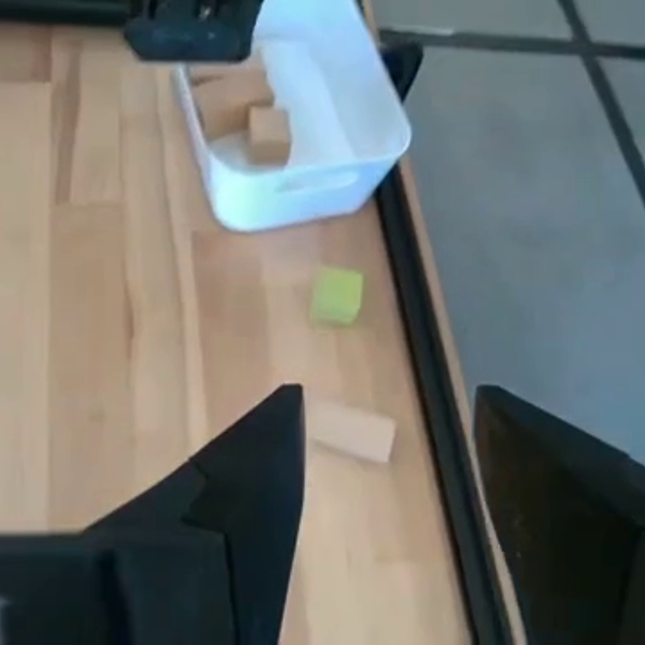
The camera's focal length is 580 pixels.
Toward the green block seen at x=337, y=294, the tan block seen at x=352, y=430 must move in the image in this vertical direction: up.
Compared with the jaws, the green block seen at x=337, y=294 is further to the left in the image.
